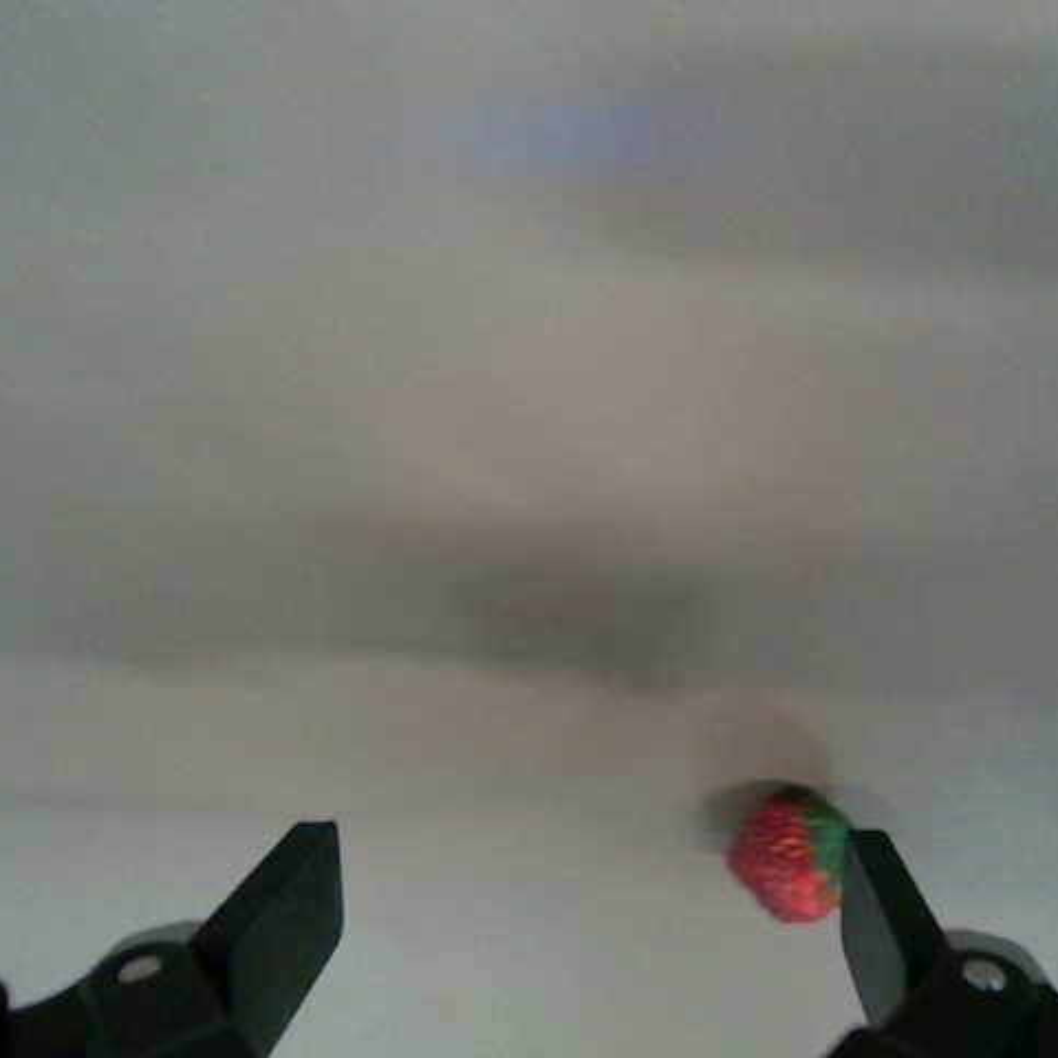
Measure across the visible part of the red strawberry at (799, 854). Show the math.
Physical size ≈ 3.0 cm
Opposite edges: (758, 896), (841, 814)
Size in pixels = √((841 − 758)² + (896 − 814)²) = 117 px
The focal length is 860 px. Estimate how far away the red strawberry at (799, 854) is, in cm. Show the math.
Depth = focal length × physical size ÷ size in pixels = 860 × 3.0 ÷ 117 = 22.1 cm
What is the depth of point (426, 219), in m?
0.158
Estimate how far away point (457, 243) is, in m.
0.160
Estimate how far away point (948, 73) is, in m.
0.144
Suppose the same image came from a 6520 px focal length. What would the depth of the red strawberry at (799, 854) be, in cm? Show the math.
Depth = focal length × physical size ÷ size in pixels = 6520 × 3.0 ÷ 117 = 167.2 cm
